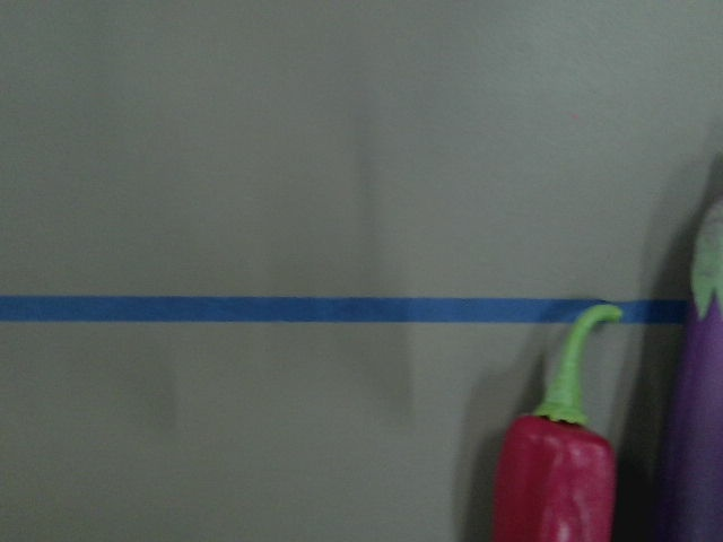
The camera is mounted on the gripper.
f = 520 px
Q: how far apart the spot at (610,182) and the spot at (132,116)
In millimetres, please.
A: ~192 millimeters
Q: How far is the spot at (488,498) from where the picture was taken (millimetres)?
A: ~208 millimeters
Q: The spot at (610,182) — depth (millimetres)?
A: ~214 millimeters
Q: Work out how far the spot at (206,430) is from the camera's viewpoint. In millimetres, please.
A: ~203 millimeters
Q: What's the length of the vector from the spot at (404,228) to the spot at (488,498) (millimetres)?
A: ~112 millimeters
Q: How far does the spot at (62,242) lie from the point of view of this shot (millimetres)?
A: ~201 millimeters
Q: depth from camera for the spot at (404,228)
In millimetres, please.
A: ~209 millimeters
